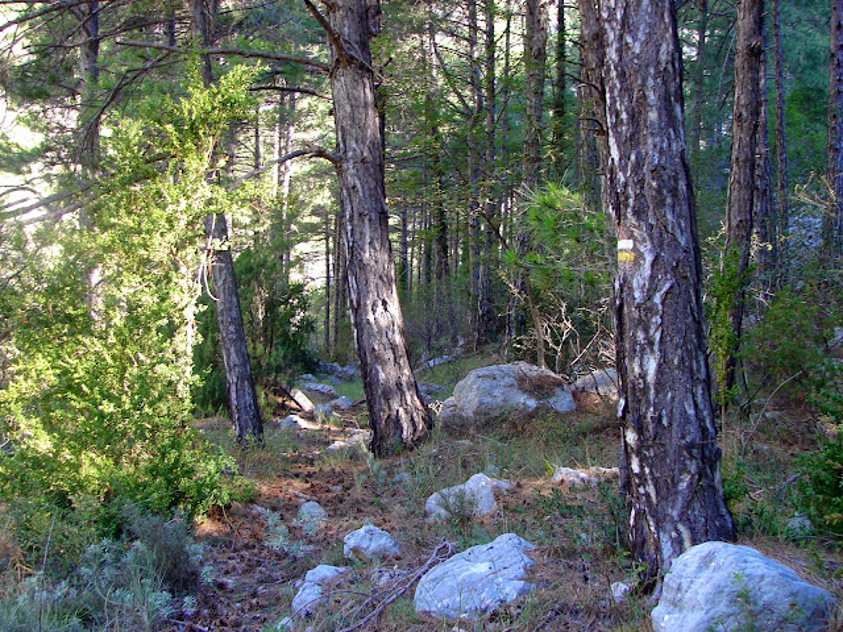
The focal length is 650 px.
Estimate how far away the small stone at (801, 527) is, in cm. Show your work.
Opposite edges: (785, 528), (814, 528)
True size ≈ 13.8 cm
Size in pixels = 814 - 785 = 29 px
Depth = focal length × true size / size in pixels = 650 × 13.8 / 29 = 309.3 cm
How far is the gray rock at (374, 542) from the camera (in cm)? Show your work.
Opposite edges: (342, 549), (399, 549)
True size ≈ 36.8 cm
Size in pixels = 399 - 342 = 57 px
Depth = focal length × true size / size in pixels = 650 × 36.8 / 57 = 419.6 cm
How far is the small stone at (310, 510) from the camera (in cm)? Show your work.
Opposite edges: (297, 514), (327, 514)
True size ≈ 24.5 cm
Size in pixels = 327 - 297 = 30 px
Depth = focal length × true size / size in pixels = 650 × 24.5 / 30 = 530.8 cm
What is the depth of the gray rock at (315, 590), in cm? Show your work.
Opposite edges: (333, 565), (294, 614)
True size ≈ 34.8 cm
Size in pixels = √((333 - 294)² + (614 - 565)²) = 63 px
Depth = focal length × true size / size in pixels = 650 × 34.8 / 63 = 359.0 cm
